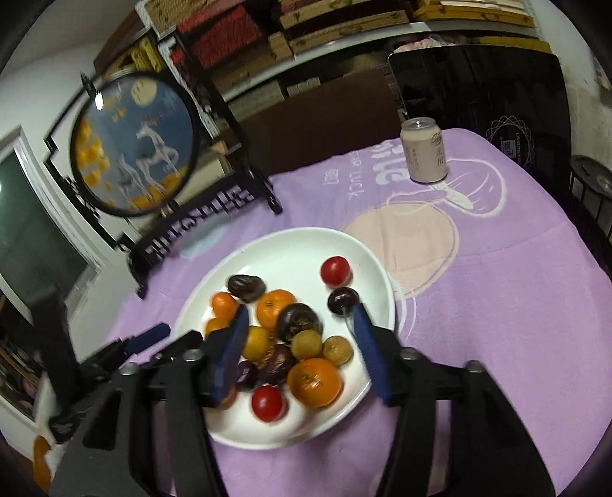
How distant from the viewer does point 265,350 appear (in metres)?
0.198

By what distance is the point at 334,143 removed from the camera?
0.978 m

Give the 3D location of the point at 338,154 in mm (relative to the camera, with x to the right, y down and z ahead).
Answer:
(162, -432, 1005)

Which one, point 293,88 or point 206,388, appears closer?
point 206,388

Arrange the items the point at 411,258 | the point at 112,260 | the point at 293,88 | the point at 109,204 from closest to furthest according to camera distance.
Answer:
the point at 411,258 < the point at 109,204 < the point at 293,88 < the point at 112,260

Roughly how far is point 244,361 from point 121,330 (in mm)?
414

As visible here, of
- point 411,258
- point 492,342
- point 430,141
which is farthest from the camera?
point 430,141

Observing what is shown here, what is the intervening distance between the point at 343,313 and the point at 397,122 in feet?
3.139

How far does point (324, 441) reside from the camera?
141 mm

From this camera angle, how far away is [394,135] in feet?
2.903

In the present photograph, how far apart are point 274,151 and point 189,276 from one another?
838 millimetres

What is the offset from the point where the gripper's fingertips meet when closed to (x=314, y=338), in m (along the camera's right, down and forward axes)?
(0.008, 0.034, 0.047)

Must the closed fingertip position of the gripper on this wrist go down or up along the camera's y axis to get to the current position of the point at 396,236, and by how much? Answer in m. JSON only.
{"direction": "up", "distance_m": 0.053}

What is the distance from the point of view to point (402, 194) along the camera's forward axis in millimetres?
317

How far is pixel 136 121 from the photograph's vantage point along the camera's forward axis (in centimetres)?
30.8

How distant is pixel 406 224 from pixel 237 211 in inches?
14.75

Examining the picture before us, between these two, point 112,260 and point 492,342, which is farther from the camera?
point 112,260

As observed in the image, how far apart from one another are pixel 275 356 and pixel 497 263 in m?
0.226

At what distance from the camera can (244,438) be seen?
139 mm

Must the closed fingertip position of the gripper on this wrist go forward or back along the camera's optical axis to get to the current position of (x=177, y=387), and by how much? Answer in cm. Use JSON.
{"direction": "back", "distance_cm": 7.2}

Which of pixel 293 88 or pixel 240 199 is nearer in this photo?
pixel 240 199

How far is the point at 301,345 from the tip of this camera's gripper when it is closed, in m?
0.059

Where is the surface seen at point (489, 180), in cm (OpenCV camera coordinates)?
(26.4, -9.7, 24.5)

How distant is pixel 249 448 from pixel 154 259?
0.502 m

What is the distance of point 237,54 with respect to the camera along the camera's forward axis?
741 millimetres

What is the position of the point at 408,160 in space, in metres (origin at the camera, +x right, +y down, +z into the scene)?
(0.159, -0.134, 0.312)

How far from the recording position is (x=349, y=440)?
0.135 m
